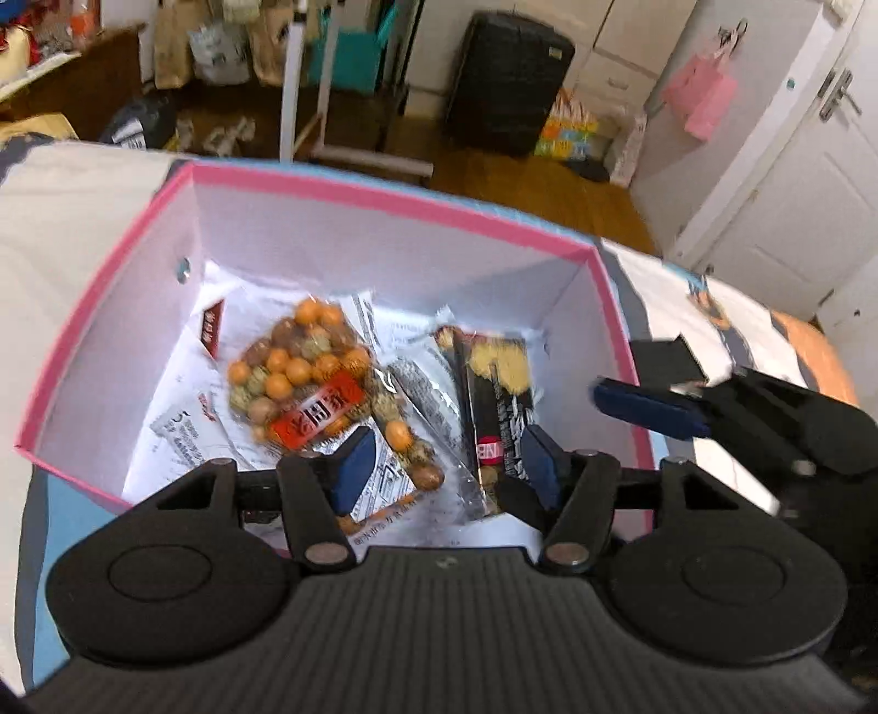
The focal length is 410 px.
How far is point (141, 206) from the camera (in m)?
0.324
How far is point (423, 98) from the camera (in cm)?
140.5
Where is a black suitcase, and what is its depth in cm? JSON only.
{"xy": [513, 58], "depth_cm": 109.0}
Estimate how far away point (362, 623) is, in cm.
4.4
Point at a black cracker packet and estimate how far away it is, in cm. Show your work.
Pixel: (492, 373)
Opposite edges: (463, 422), (533, 412)
Apparent size = sqrt((533 - 463)^2 + (422 - 412)^2) = 71 px
Real size ≈ 4.5 cm
Depth = focal length * real size / apparent size = 410 * 4.5 / 71 = 26.0 cm
